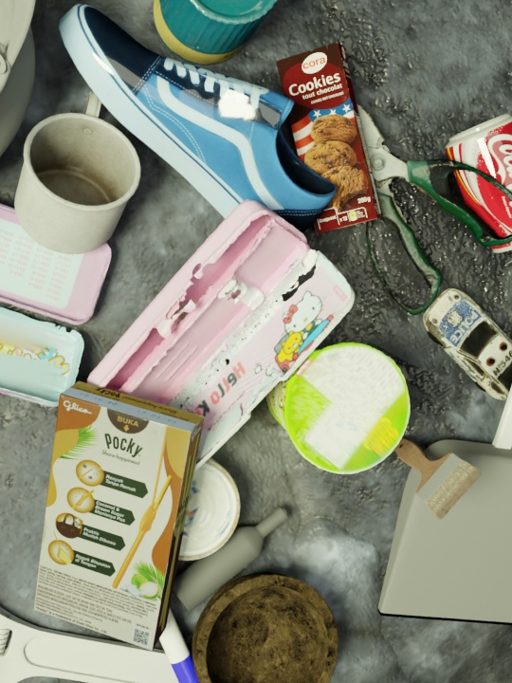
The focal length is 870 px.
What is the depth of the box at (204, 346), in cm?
64.5
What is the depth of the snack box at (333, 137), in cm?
70.8
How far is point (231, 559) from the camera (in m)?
0.712
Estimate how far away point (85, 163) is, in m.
0.619
